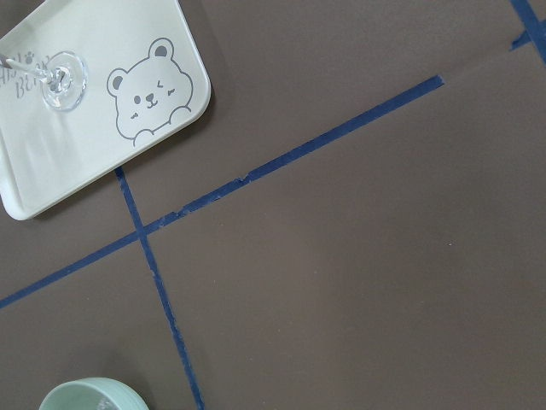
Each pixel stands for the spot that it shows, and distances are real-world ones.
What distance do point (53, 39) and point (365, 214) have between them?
418 millimetres

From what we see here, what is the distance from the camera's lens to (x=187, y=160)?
403 millimetres

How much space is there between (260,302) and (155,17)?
12.38 inches

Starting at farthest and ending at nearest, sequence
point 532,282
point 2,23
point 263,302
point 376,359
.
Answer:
point 2,23 → point 263,302 → point 376,359 → point 532,282

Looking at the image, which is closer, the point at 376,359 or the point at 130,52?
the point at 376,359

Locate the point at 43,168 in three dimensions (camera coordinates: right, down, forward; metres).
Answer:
(-0.275, -0.042, 0.470)

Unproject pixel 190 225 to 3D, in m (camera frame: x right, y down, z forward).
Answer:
(-0.085, 0.023, 0.401)

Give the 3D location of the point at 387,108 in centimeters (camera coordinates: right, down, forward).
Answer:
(9.6, -8.0, 33.4)

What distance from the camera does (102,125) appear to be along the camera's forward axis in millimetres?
440

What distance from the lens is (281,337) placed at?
0.37 metres

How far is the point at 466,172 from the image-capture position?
1.024ft

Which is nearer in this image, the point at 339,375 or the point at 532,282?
the point at 532,282

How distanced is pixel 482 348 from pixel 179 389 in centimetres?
28.7

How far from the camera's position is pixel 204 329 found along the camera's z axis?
39.5 centimetres

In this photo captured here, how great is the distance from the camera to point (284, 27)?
367mm

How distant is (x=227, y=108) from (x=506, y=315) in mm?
299

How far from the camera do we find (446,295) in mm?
317

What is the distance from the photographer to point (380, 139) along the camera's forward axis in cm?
33.6

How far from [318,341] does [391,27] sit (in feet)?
0.91

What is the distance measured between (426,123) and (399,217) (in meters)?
0.08

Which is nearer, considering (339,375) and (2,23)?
(339,375)

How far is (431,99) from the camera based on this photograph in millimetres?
321

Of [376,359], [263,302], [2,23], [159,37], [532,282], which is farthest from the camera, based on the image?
[2,23]
